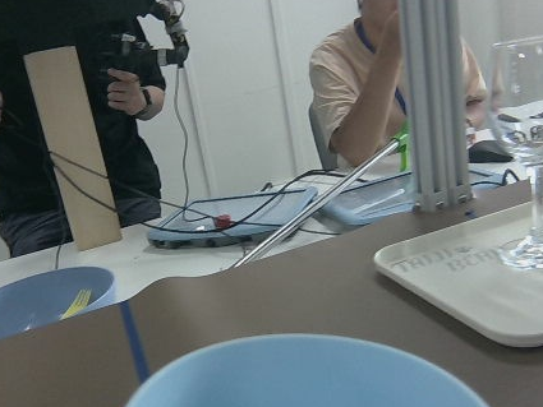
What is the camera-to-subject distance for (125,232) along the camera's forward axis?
1253 mm

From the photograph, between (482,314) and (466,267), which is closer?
(482,314)

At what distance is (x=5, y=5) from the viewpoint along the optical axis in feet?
3.526

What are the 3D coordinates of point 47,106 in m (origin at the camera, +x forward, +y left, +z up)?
(1.137, 0.430, 0.187)

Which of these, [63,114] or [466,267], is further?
[63,114]

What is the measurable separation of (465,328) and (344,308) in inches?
4.26

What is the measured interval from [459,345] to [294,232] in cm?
58.9

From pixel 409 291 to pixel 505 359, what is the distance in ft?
0.437

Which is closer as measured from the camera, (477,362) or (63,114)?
(477,362)

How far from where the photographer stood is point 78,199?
1.174 m

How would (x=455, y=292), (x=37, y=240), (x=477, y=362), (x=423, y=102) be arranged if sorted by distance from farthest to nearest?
(x=37, y=240)
(x=423, y=102)
(x=455, y=292)
(x=477, y=362)

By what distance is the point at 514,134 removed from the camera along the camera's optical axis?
20.38 inches

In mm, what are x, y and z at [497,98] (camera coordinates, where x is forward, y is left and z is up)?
(517, -193, 89)

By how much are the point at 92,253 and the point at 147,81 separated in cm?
52.2

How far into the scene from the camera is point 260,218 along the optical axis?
1084 millimetres

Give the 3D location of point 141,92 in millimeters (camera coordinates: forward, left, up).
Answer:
(1424, 313, 266)

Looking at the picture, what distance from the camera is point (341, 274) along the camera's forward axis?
60.0 centimetres

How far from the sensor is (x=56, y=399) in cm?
46.6

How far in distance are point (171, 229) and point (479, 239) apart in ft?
2.103

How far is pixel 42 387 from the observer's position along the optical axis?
488 millimetres

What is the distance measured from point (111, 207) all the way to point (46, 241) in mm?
281

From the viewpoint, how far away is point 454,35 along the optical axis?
2.220ft

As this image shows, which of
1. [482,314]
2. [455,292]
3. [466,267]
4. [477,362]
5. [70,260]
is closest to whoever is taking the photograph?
[477,362]
